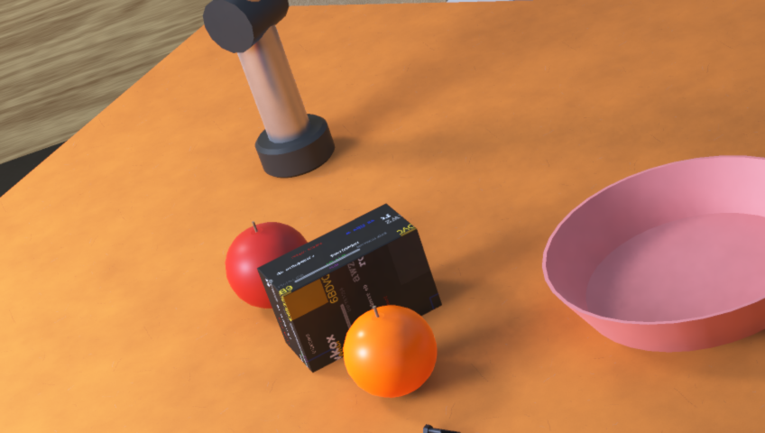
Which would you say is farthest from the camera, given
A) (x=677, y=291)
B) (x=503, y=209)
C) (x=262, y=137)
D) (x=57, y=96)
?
(x=57, y=96)

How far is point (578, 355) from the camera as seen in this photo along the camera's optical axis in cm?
137.0

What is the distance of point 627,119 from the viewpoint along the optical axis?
1676 mm

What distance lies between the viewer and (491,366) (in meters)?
1.392

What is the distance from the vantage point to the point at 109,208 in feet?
6.034

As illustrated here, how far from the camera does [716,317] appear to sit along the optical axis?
1288mm

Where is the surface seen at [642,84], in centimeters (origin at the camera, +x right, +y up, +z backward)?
(26.1, 13.2, -172.8)

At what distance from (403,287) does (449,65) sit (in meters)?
0.490

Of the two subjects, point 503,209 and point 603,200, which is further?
point 503,209

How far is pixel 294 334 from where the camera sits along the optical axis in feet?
4.761

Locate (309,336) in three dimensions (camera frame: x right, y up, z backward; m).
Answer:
(-0.061, -0.100, -1.444)

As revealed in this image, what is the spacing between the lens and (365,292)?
4.763 feet

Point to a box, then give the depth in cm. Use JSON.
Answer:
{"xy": [347, 282], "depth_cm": 144.1}

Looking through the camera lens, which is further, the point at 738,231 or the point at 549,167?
the point at 549,167

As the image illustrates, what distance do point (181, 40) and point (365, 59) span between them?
2.018 metres

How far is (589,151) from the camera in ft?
5.395

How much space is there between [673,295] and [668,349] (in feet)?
0.240

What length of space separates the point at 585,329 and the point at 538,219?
0.627 feet
